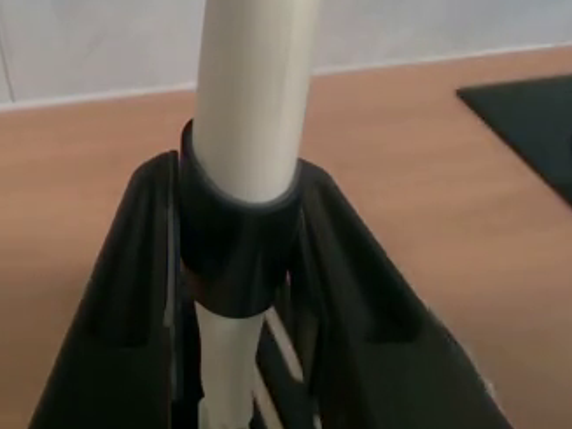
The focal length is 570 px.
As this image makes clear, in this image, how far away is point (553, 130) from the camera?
621mm

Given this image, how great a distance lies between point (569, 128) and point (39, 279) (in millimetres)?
533

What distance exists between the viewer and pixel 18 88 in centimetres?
61.1

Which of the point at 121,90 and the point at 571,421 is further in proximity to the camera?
the point at 121,90

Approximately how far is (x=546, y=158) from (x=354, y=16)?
0.934ft

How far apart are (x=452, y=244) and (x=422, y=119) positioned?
0.198m

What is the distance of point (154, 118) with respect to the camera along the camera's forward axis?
0.623 meters

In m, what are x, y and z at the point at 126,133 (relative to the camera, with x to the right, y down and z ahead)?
(-0.171, -0.087, 0.594)

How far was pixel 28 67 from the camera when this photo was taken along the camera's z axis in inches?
23.70

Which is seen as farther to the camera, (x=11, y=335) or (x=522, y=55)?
(x=522, y=55)

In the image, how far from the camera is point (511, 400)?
38.5 centimetres

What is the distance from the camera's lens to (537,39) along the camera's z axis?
87.3 cm

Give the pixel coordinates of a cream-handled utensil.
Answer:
[258, 37]

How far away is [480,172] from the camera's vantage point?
56.0 centimetres

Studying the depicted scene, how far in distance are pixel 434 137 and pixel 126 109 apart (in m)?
0.330

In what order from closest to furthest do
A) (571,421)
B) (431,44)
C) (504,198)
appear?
(571,421) < (504,198) < (431,44)

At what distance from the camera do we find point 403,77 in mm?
748

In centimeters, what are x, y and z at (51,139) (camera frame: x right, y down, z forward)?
(-24.6, -8.0, 56.9)
